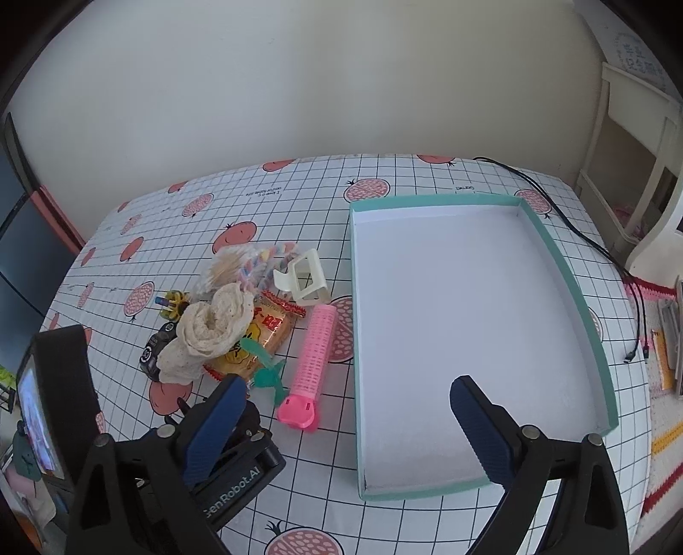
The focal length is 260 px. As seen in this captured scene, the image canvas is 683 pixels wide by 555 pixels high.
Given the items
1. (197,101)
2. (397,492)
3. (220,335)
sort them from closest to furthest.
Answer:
(397,492) → (220,335) → (197,101)

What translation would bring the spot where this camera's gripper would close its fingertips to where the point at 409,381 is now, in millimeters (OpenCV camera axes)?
(50, 29, 75)

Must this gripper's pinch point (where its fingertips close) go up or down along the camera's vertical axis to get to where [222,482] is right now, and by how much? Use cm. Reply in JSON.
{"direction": "down", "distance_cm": 4.0}

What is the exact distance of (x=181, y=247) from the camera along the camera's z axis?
0.361 meters

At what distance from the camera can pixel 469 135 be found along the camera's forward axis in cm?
40.2

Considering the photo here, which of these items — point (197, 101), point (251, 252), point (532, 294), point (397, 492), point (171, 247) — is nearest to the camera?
point (397, 492)

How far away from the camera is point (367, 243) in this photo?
292 millimetres

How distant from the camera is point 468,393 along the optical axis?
0.090 meters

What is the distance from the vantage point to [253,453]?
0.097 meters

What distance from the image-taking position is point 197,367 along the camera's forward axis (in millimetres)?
203

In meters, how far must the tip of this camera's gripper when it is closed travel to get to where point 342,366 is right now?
0.095

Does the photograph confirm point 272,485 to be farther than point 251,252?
No

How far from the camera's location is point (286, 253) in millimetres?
243

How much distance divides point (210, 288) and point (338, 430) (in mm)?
201

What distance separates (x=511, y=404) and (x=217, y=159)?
2.414 feet

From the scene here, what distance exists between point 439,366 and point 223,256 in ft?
0.864

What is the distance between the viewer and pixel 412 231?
0.293m

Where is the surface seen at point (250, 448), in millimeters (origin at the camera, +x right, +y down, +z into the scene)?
(-43, 66, 99)

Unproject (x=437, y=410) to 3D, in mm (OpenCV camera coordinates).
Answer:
(72, 86, 187)

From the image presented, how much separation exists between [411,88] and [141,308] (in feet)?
1.922

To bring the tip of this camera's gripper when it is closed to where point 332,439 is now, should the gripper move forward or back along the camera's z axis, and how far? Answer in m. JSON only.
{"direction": "forward", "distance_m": 0.059}

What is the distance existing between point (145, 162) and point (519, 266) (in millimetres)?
941

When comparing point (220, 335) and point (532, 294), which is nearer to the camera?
point (220, 335)

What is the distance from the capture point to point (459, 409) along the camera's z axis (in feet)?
0.314

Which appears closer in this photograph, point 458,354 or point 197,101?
point 458,354

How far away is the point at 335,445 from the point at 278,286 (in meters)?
0.149

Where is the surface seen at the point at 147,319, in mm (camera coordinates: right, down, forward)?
(-276, 25, 288)
